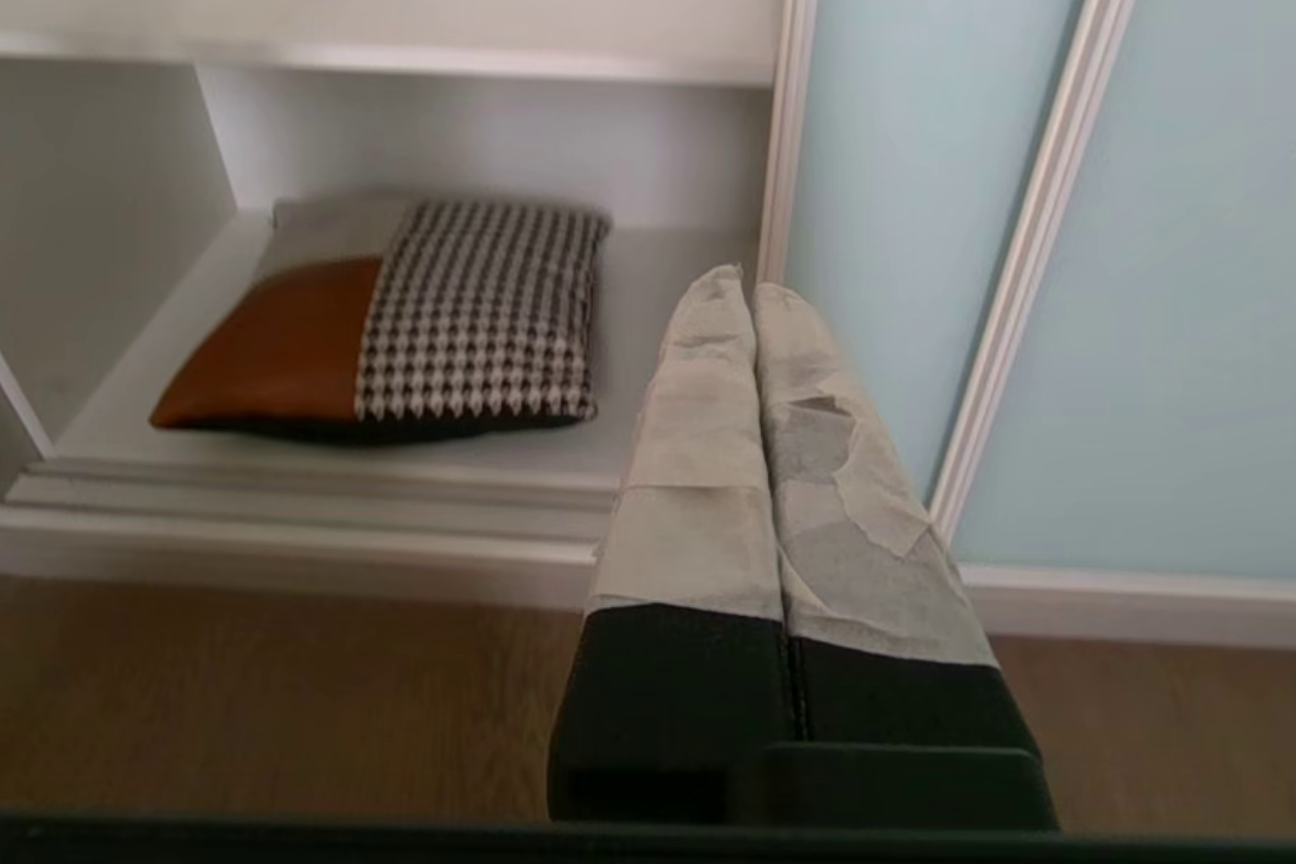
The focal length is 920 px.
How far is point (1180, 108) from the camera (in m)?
0.581
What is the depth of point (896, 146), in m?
0.625
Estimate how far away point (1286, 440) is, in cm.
76.3
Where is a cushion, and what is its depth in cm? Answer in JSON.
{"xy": [406, 329], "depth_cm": 94.7}
